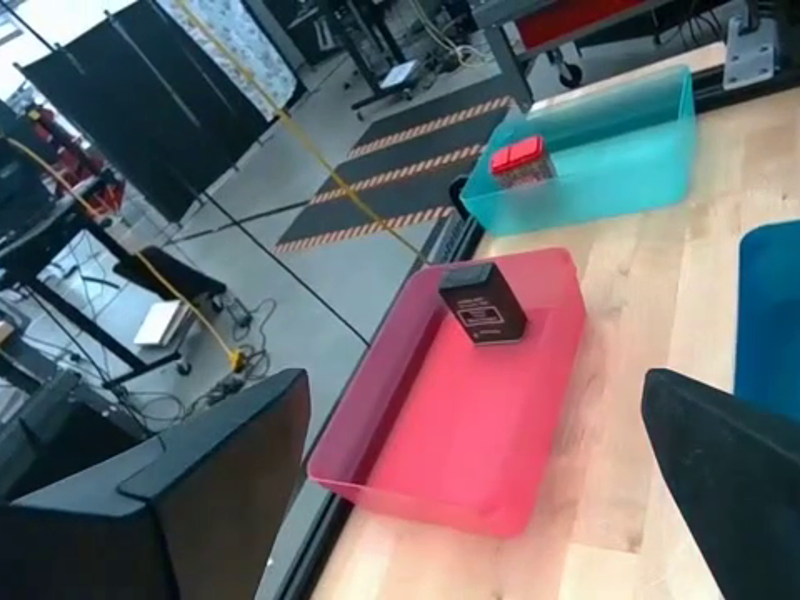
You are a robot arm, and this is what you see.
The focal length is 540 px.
Centering the claw on the pink tray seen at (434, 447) means moving it 0.007 m to the left and 0.233 m down.
The fingertips would draw even with the pink tray after a forward move of 0.320 m.
Ignoring sideways offset, the black box seen at (475, 289) is ahead of the fingertips along the gripper's axis by 0.379 m.
